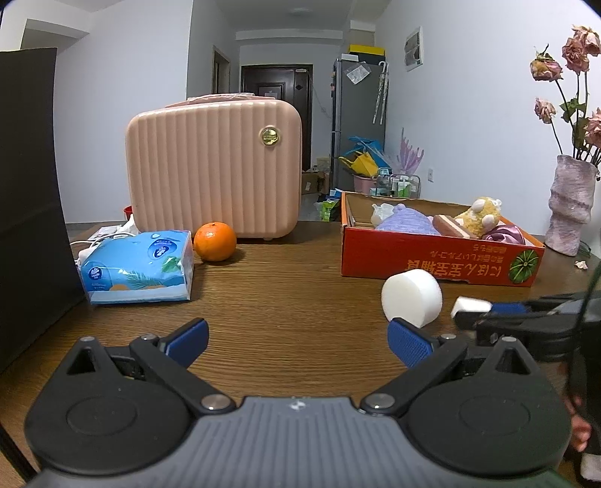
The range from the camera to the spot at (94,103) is 207 centimetres.
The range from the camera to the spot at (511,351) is 8 centimetres.
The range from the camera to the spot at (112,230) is 52 centimetres.
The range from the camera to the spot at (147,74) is 203 centimetres.
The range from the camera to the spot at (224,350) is 24 centimetres.
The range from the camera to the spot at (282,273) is 38 centimetres.
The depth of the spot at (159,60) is 199 centimetres.
